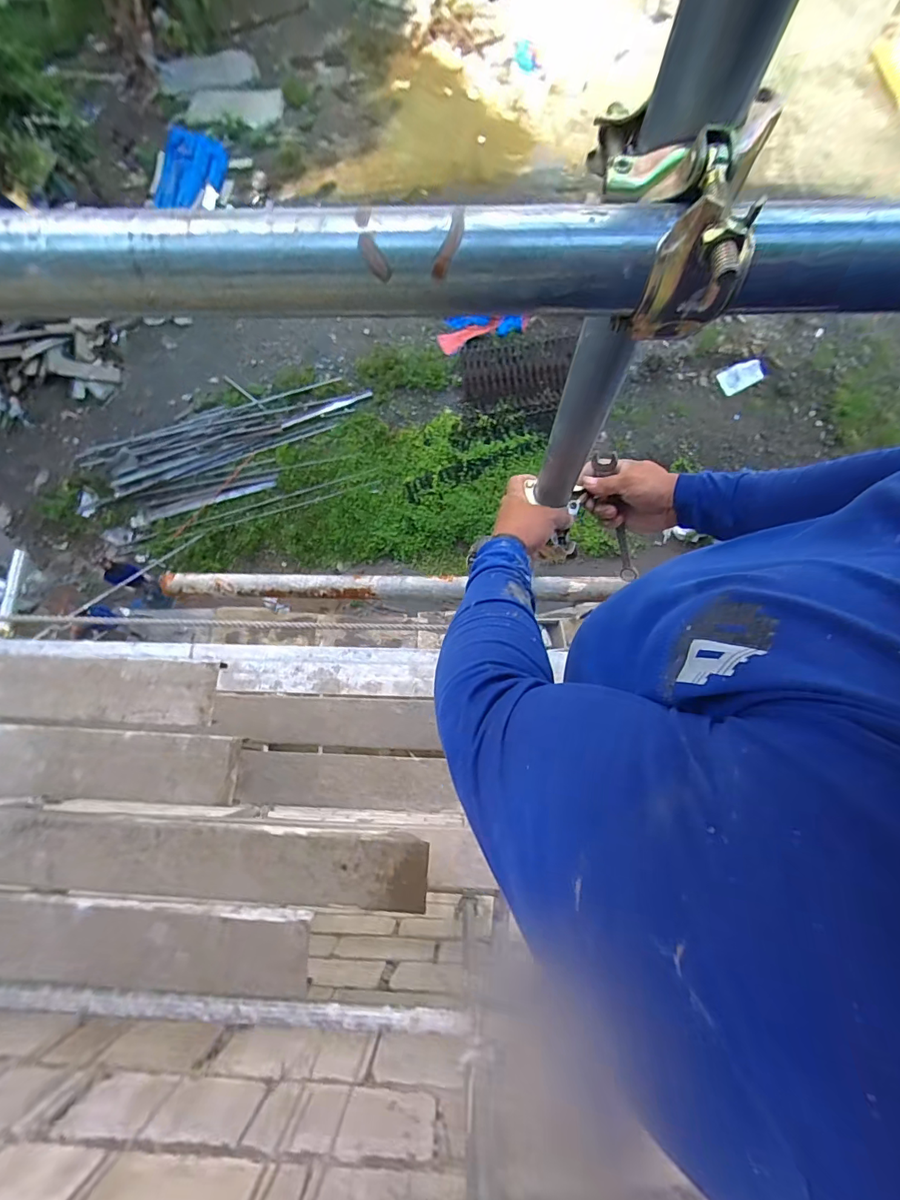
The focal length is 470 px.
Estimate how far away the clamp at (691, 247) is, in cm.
24.4
